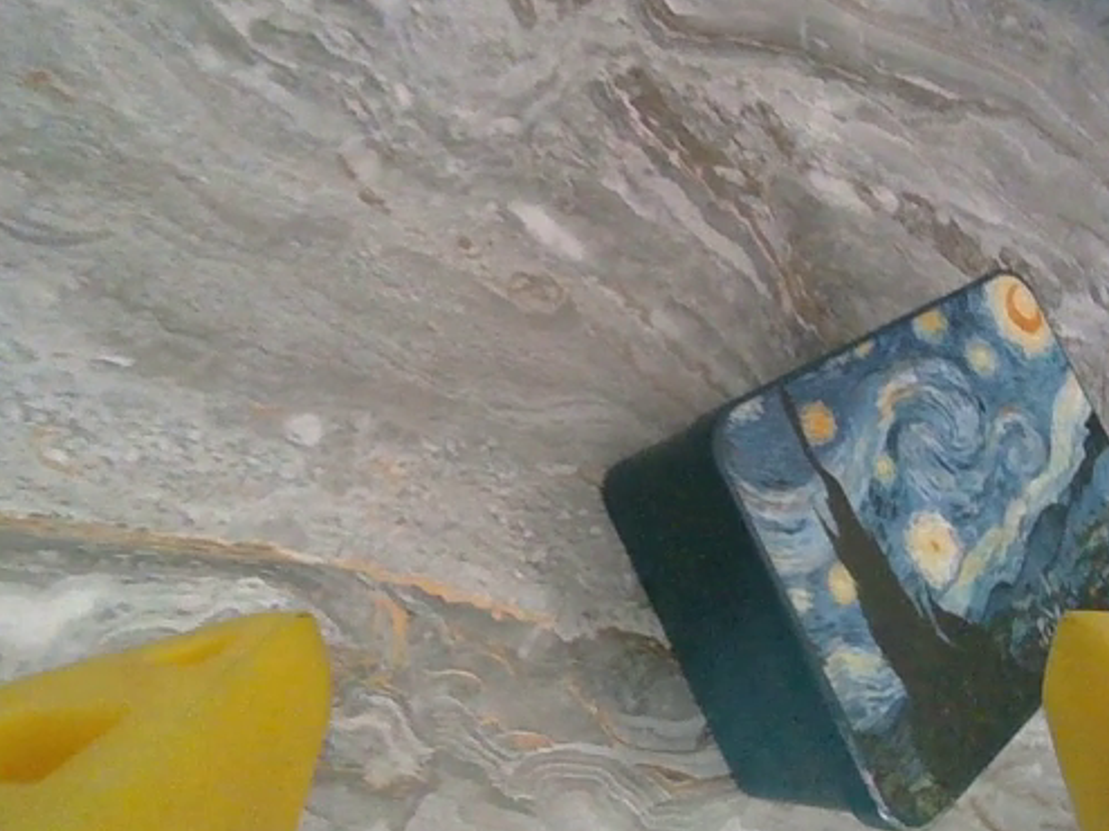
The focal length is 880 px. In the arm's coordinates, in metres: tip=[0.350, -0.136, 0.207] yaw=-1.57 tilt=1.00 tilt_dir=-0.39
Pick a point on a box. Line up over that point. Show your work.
Box: at (910, 544)
Where the gripper would land: (335, 714)
Gap right in the image ≈ 0.147 m
Gap up in the image ≈ 0.049 m
Image right, in the arm's axes = (cos(yaw), sin(yaw)) = (cos(-1.57), sin(-1.57)) = (0.001, -1.000)
Image up, in the arm's axes = (-sin(yaw), cos(yaw)) = (1.000, 0.001)
Move = gap right * image right + gap up * image up = 0.147 * (0.001, -1.000) + 0.049 * (1.000, 0.001) = (0.049, -0.147) m
New position = tip + move = (0.350, -0.136) + (0.049, -0.147) = (0.399, -0.283) m
Length of the move = sqrt(0.049^2 + (-0.147)^2) = 0.155 m
Lined up already (within 0.02 m)? 0.155 >= 0.02, so no
